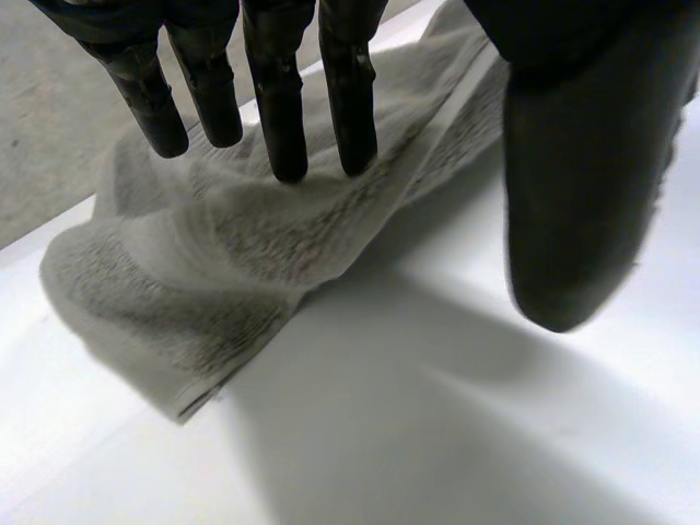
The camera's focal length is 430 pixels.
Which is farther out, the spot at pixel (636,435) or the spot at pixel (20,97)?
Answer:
spot at pixel (20,97)
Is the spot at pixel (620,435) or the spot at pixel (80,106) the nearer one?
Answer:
spot at pixel (620,435)
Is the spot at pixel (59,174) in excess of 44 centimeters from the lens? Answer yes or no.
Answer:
yes
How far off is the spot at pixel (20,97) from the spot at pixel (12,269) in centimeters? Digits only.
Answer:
22.5
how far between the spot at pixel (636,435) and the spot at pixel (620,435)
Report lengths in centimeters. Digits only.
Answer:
0.6
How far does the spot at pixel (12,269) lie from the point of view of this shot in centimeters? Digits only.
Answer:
48.0
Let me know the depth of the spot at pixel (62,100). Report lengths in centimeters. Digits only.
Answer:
55.9
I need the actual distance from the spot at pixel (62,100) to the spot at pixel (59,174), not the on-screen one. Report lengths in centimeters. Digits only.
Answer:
9.8
